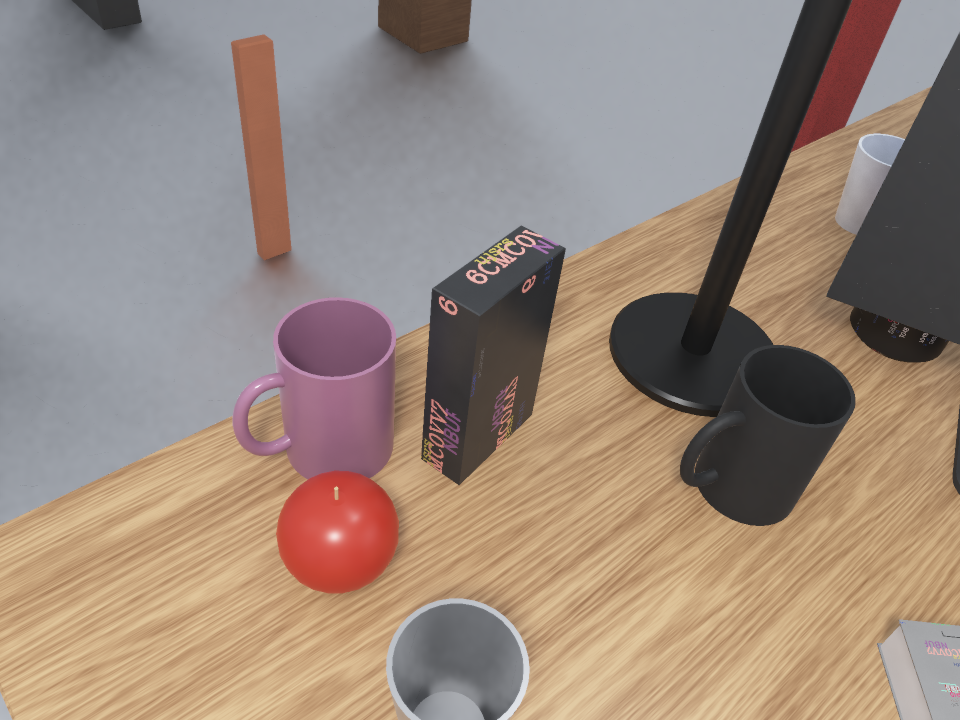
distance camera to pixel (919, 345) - 0.726 m.
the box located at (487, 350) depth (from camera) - 0.518 m.
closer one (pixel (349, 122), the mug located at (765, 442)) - The mug located at (765, 442).
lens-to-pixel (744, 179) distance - 0.595 m.
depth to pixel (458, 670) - 0.472 m.
